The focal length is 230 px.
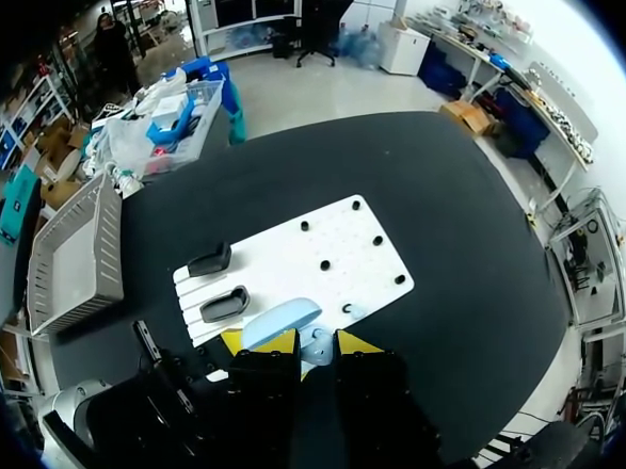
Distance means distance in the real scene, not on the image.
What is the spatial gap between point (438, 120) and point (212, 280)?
0.606 meters

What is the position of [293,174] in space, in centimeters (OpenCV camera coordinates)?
(-3.1, -9.8, 35.6)

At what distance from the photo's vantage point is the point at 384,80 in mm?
1959

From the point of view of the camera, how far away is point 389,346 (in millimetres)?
250

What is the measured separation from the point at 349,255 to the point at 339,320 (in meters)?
0.086

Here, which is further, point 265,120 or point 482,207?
point 265,120

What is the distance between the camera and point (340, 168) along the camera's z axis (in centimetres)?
36.4

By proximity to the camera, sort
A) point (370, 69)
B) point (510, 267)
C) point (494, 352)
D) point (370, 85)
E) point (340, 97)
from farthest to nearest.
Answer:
point (370, 69), point (370, 85), point (340, 97), point (510, 267), point (494, 352)

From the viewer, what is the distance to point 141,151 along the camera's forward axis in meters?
0.564

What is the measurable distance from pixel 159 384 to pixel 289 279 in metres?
0.197

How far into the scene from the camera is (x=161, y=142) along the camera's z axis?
1.742 feet

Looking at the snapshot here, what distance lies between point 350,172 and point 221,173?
220 mm

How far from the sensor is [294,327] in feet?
0.377

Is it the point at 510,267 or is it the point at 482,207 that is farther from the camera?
the point at 482,207

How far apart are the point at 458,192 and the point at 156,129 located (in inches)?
32.22

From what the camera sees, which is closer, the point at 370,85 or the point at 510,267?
the point at 510,267

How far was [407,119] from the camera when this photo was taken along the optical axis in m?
0.445

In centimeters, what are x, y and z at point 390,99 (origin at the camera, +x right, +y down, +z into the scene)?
(73.0, -130.3, 178.3)

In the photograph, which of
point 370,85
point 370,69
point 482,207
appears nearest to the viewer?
point 482,207

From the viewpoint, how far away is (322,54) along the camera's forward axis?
2211 millimetres

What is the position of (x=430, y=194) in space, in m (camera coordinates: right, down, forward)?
(0.204, -0.072, 0.352)

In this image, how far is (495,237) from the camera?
325mm

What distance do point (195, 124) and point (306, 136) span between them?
41.5cm
